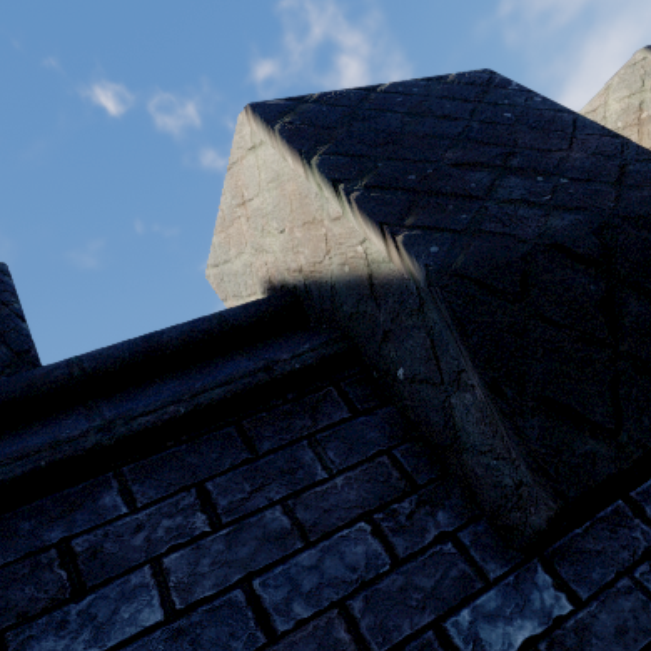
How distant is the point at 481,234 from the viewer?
1.60m

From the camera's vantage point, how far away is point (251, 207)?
7.48 ft

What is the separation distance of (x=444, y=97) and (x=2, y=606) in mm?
2360

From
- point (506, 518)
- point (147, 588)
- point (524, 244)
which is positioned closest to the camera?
point (147, 588)

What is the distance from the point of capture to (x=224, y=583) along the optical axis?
1.30 metres

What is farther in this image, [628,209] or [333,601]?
[628,209]

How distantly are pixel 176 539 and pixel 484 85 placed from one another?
228cm

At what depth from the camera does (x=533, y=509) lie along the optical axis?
1323mm

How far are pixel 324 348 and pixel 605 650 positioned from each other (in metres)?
1.12

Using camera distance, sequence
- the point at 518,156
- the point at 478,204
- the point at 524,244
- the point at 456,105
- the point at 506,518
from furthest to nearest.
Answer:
1. the point at 456,105
2. the point at 518,156
3. the point at 478,204
4. the point at 524,244
5. the point at 506,518

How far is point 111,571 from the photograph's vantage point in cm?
129

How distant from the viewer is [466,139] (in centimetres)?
206

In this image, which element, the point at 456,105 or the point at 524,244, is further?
the point at 456,105

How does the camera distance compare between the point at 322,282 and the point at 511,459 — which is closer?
the point at 511,459

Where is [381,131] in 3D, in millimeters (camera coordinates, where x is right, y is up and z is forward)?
(207, 724, 2044)

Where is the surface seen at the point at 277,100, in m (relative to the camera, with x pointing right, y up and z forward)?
(-0.19, 0.88, 2.15)

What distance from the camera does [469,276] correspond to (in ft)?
4.86

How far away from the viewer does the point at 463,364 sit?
139cm

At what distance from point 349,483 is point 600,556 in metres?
0.71

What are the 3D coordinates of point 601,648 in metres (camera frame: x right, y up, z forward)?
(0.68, -0.79, 1.29)

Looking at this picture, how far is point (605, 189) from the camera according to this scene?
1880 mm

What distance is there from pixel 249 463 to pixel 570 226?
48.1 inches

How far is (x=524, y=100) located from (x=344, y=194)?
1221mm
